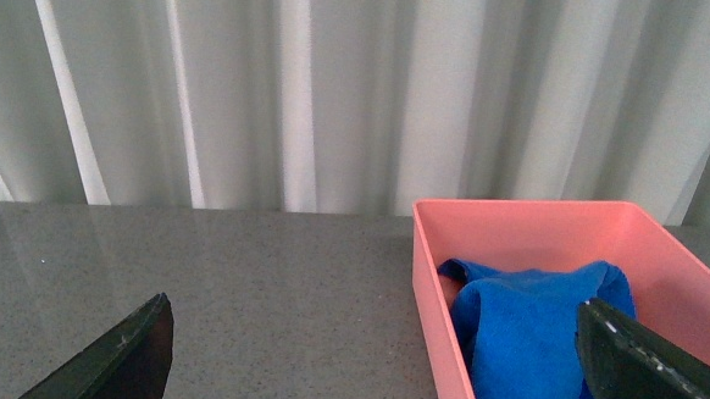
How distant is the bright royal-blue fuzzy microfibre towel seen at (514, 317) from the gripper fingertips in metres? Answer in a sentence.
Distance is 0.290 m.
